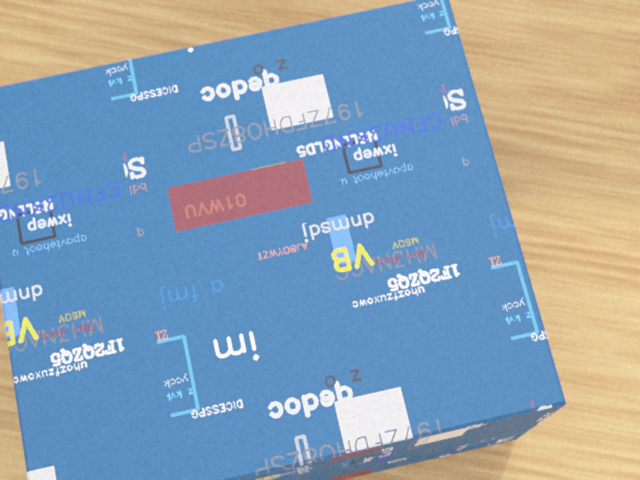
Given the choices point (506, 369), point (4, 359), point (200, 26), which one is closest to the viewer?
point (506, 369)

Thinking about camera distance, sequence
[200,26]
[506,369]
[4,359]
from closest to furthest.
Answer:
[506,369] < [4,359] < [200,26]

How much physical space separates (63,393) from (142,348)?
2.2cm

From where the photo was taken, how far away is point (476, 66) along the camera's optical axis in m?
0.38

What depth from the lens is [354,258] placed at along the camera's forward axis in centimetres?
28.1

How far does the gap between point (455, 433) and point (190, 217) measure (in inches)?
3.39

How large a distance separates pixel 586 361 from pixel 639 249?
0.04 metres

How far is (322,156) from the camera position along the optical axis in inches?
11.37

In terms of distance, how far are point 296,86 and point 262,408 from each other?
8.5 cm

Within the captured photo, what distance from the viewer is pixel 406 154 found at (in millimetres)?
289

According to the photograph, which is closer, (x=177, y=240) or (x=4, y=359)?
(x=177, y=240)

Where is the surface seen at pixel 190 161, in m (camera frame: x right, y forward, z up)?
(-0.033, 0.289, 0.020)

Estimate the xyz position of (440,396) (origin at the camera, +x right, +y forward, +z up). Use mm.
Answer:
(29, 271, -38)

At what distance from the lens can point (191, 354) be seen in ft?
0.90

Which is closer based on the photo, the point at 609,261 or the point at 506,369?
the point at 506,369

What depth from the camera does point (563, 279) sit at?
1.177 feet

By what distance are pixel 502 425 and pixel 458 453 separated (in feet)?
0.20

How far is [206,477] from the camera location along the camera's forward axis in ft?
0.87

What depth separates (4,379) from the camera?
351 millimetres

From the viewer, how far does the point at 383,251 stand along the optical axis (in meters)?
0.28

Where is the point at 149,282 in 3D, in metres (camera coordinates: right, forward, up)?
(-0.043, 0.279, -0.011)

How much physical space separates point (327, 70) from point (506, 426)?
10.5 cm
